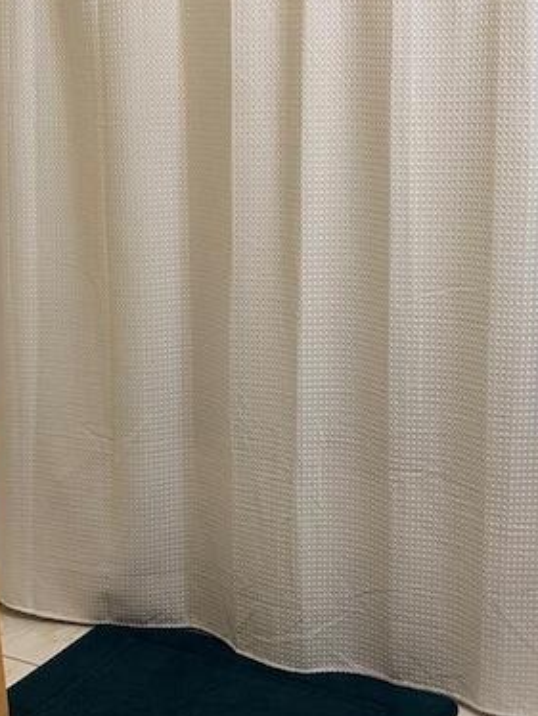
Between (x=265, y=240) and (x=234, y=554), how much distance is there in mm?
669

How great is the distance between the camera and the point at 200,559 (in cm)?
272

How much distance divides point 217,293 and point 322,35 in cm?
59

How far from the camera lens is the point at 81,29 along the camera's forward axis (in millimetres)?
2530

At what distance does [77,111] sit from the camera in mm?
2582

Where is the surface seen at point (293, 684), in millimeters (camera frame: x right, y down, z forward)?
(48, 657, 2546)

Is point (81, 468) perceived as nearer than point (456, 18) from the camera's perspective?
No

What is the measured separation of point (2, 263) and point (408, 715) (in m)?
1.26

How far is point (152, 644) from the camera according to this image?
8.90ft

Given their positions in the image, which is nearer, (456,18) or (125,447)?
(456,18)

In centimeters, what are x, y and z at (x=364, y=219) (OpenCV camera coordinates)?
(18, -27, 236)

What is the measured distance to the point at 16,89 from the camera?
2582mm

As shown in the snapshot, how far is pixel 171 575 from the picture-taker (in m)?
2.74

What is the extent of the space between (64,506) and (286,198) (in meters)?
0.89

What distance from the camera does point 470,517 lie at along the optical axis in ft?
7.82

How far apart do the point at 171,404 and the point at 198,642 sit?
1.72 feet

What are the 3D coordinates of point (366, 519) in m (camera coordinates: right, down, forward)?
(0.19, 0.32, 2.50)

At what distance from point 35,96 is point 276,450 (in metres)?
0.91

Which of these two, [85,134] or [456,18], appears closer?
[456,18]

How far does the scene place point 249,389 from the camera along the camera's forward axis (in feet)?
8.25

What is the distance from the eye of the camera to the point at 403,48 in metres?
2.22
